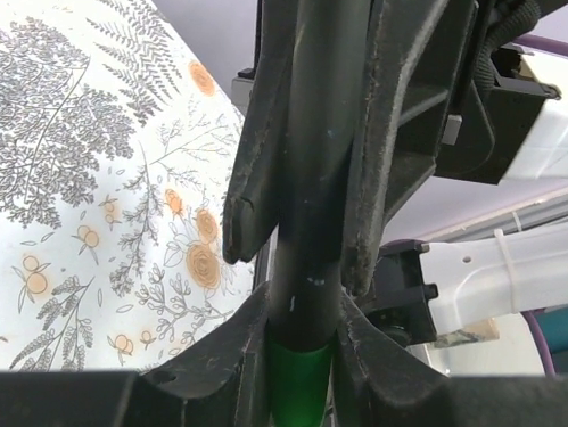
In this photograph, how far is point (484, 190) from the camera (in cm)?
66.1

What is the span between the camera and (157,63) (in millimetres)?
416

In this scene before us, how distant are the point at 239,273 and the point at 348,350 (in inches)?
12.72

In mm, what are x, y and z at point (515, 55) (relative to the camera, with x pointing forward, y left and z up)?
(241, -126, 86)

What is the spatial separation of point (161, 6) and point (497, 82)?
40.5 centimetres

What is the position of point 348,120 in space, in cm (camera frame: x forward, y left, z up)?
(8.3, -1.2, 1.7)

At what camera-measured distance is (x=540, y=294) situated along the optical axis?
32.9 centimetres

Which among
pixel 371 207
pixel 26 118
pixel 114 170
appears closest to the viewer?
pixel 371 207

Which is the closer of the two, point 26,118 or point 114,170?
point 26,118

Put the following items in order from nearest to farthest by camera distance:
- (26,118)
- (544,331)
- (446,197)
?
(26,118) → (446,197) → (544,331)

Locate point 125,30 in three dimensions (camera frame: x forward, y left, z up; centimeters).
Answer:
(39.2, 13.4, 15.5)

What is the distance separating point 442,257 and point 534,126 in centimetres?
16.3

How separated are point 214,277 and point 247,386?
31.0cm

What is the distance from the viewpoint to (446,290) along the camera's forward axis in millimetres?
345

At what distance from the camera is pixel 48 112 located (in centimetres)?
28.8

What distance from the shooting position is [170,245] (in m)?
0.338

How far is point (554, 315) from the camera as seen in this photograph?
7.136 feet

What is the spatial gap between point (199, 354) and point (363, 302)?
0.291 m

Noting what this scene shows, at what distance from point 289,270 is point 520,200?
66.3cm

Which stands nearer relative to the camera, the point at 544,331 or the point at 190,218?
the point at 190,218

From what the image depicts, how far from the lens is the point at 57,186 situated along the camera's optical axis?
0.272 m

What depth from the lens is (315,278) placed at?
9.3 centimetres

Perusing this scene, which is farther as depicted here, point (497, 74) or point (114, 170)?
point (114, 170)
